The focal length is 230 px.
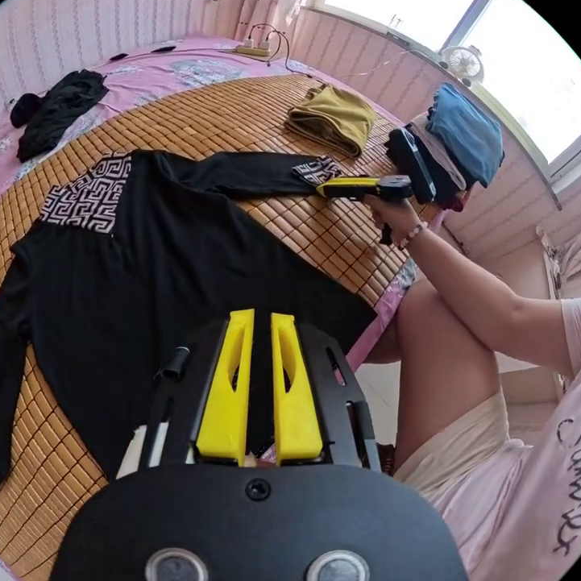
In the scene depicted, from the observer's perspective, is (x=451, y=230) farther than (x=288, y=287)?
Yes

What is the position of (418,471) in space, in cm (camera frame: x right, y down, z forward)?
(19.6, 25.4, 23.3)

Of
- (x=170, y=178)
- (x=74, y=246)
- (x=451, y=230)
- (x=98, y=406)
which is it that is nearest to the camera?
(x=98, y=406)

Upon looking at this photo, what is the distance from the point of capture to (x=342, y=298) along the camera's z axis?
1.192 ft

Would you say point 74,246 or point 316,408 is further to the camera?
point 74,246

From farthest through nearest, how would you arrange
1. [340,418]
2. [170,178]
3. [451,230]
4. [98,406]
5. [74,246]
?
1. [451,230]
2. [170,178]
3. [74,246]
4. [98,406]
5. [340,418]

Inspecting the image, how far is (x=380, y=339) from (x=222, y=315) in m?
0.336

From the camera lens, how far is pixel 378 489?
0.138ft

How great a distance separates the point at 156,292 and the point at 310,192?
0.349 metres

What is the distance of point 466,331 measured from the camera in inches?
12.35

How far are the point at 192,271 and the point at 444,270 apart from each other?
0.400 m

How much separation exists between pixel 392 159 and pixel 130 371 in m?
0.843

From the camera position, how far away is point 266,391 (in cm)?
28.2

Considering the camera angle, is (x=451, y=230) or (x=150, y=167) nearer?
(x=150, y=167)

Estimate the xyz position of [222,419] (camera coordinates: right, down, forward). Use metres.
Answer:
(-0.021, 0.041, 0.063)

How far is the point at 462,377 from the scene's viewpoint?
0.905 ft

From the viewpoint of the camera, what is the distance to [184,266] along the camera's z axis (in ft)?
1.037

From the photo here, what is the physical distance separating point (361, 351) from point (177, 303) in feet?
1.017

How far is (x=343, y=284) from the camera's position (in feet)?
1.285

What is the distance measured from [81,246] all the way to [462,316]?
0.642 meters

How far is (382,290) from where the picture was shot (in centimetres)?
41.5

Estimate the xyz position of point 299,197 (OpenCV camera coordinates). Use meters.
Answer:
(0.020, -0.189, 0.441)

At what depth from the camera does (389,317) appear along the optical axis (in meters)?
0.433
